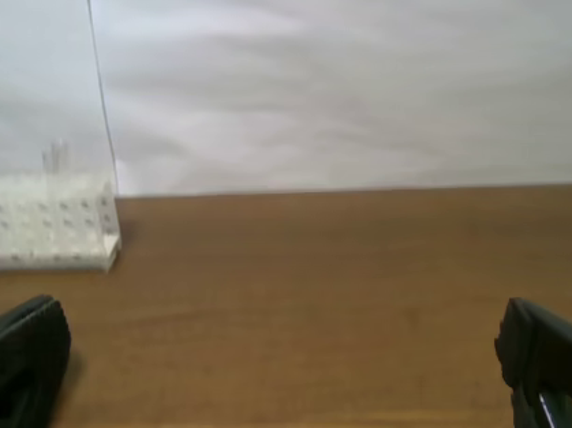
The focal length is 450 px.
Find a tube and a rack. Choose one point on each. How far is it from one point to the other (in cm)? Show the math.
Tube: pixel (53, 160), depth ≈ 46.1 cm
Rack: pixel (21, 222), depth ≈ 46.1 cm
Gap across the image ≈ 7.4 cm
Depth gap = 46.1 − 46.1 = 0.0 cm
Total distance = √(gap across the image² + depth gap²) = √(7.4² + 0.0²) = 7.4 cm
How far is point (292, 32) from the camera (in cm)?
57.6
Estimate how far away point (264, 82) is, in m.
0.601
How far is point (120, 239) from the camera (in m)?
0.527
